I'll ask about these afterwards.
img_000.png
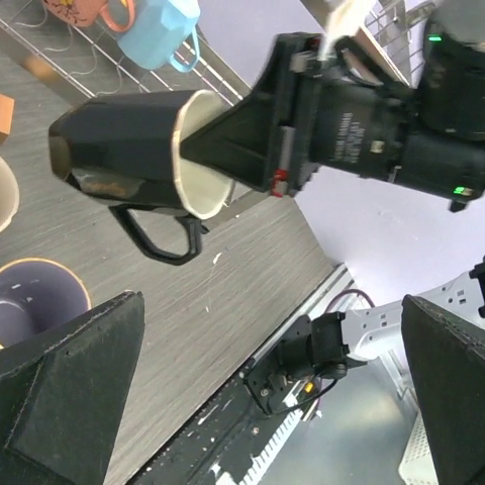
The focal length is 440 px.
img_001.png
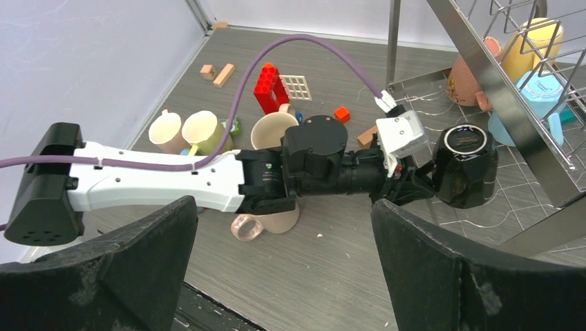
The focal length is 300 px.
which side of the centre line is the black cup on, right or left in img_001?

right

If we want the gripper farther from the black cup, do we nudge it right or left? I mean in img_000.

right

